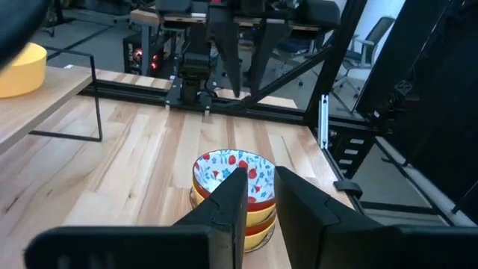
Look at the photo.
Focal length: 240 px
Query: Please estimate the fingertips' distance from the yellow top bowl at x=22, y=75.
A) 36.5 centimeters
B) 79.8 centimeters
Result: A)
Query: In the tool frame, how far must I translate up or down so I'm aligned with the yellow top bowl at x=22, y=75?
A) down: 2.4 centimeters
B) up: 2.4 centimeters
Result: B)
